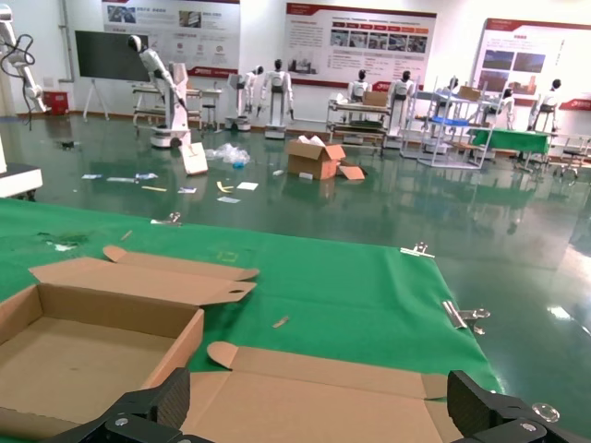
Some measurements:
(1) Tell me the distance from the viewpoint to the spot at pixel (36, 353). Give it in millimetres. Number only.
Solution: 442
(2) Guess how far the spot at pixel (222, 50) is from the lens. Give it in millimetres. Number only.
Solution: 6708
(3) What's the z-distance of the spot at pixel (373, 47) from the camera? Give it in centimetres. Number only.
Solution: 643.1
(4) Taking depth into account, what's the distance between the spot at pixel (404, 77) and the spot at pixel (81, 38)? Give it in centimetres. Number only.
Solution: 592.9
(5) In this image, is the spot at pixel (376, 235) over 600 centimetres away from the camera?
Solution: No.
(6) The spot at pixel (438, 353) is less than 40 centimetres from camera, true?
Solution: No.
